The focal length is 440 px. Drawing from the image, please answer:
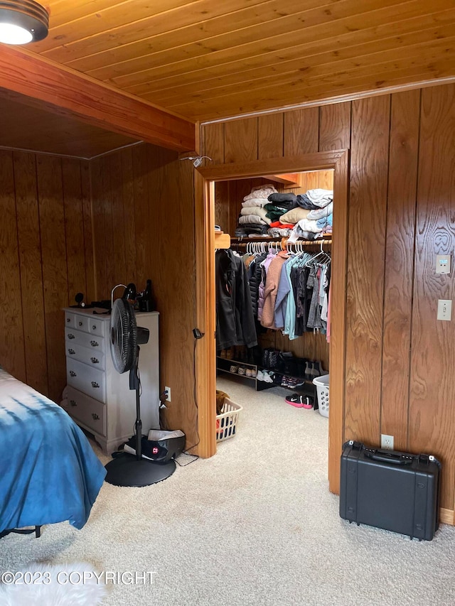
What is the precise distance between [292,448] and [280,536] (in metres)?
1.03

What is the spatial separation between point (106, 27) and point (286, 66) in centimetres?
81

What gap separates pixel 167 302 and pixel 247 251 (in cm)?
166

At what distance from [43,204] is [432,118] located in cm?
308

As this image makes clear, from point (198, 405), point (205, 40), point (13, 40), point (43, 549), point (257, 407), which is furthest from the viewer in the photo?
point (257, 407)

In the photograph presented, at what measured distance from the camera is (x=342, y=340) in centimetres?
251

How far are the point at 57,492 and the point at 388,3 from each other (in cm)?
234

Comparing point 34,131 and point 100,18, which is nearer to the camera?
point 100,18

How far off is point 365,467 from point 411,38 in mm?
1980

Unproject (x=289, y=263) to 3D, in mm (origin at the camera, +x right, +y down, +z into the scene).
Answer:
(571, -365, 4016)

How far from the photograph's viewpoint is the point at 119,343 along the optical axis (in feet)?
8.95

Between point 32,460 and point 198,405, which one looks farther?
point 198,405

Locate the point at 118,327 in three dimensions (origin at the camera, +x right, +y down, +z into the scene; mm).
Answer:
(-684, 152, 2744)

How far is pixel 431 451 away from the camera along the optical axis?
2.35 meters

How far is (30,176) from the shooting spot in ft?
12.2

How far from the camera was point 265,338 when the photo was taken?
4.75m

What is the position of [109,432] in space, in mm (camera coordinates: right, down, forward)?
(-831, 913, 3090)

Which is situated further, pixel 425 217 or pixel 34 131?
pixel 34 131

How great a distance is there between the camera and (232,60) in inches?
76.2

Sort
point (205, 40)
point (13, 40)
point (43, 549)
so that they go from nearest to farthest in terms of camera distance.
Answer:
point (13, 40) → point (205, 40) → point (43, 549)

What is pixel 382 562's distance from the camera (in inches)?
80.6

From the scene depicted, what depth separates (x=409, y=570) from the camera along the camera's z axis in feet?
6.54

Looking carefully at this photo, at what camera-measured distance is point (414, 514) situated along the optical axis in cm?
219
